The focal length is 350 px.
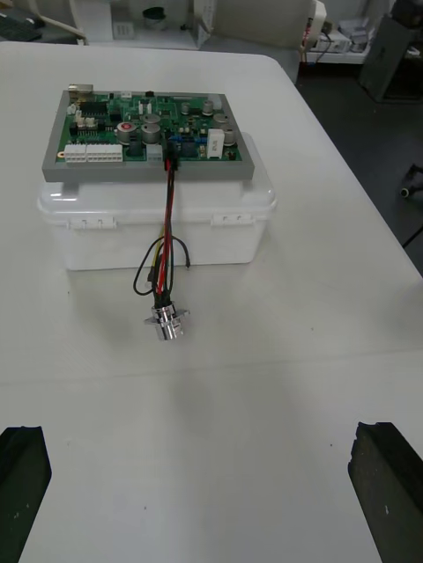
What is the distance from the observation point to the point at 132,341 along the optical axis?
0.372 meters

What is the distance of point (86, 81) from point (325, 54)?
2490 millimetres

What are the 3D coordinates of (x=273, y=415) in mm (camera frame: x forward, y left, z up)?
(337, -64, -133)

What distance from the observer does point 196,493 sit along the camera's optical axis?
28.9 centimetres

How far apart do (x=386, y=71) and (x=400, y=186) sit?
3.661 feet

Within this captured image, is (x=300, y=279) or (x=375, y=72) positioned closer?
(x=300, y=279)

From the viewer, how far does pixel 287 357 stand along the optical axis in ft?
1.240

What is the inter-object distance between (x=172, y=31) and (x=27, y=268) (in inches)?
102.04

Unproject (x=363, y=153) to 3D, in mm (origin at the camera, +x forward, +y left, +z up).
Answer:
(2052, -926, 760)

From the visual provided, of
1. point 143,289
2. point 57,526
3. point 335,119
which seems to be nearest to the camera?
point 57,526

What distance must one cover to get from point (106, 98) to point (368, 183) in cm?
179.0

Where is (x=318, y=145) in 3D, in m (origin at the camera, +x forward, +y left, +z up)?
(0.682, -0.218, 0.268)

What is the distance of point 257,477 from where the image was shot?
0.301 metres

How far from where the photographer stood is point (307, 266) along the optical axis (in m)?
0.468

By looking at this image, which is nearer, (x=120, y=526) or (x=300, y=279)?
(x=120, y=526)

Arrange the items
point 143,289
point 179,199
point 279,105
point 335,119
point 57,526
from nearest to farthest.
point 57,526
point 179,199
point 143,289
point 279,105
point 335,119

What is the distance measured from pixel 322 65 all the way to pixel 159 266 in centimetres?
308.1

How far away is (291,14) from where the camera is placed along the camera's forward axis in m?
1.649

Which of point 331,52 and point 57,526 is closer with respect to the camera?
point 57,526

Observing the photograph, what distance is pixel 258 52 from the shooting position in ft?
5.732

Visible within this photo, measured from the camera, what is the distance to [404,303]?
44.4 cm

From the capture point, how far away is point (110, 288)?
0.413 metres

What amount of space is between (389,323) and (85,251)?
1.224 feet
